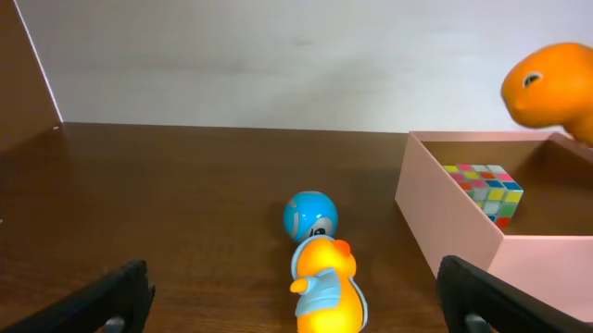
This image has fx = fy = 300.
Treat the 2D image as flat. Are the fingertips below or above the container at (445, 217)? Below
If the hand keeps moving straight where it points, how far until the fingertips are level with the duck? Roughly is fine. 0.10 metres
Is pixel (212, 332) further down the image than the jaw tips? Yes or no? Yes
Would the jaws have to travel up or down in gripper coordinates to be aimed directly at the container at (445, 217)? Down
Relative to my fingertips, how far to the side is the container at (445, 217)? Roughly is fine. Right by 0.14 metres
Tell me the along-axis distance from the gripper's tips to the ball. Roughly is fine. 0.19 metres
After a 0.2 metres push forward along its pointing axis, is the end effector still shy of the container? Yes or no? No
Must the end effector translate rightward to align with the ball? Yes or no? Yes
